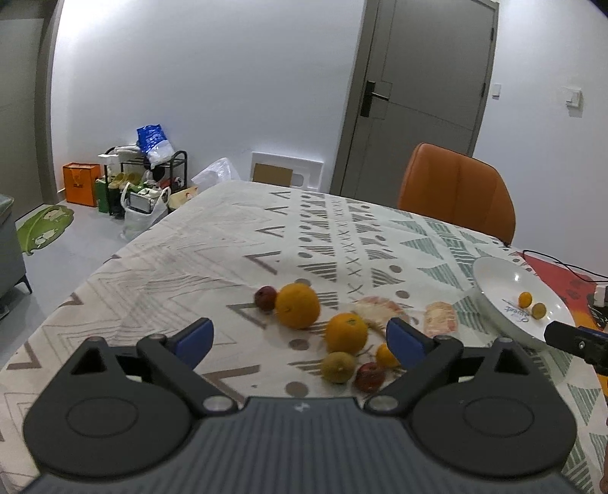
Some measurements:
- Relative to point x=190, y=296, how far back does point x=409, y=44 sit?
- 1.01 metres.
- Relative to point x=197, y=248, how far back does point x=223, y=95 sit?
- 1.21 metres.
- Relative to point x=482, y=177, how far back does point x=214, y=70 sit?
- 0.67 metres.
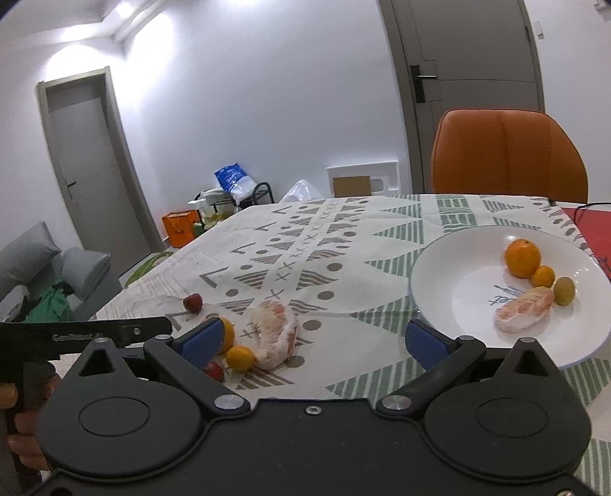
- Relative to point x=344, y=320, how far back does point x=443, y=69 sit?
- 0.96 metres.
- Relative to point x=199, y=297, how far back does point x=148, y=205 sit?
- 2.14 metres.
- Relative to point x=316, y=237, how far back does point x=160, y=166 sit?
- 1.92 metres.
